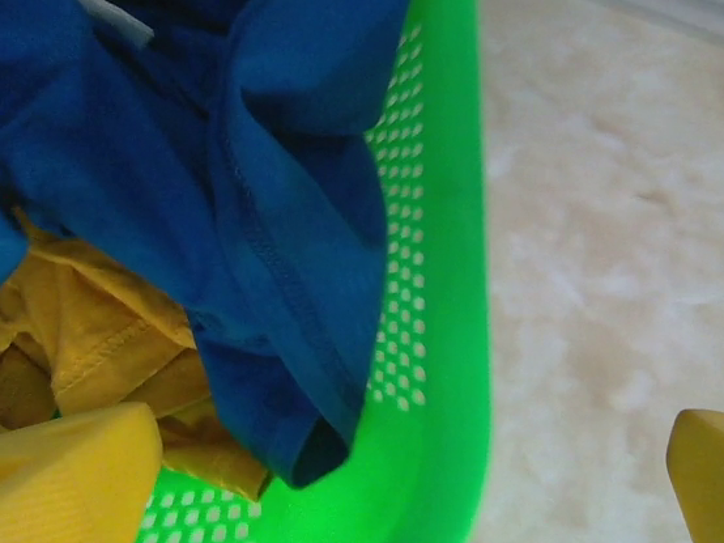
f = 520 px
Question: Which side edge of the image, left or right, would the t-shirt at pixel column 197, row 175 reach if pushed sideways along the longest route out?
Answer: right

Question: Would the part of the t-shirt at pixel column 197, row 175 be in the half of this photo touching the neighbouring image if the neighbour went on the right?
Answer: no

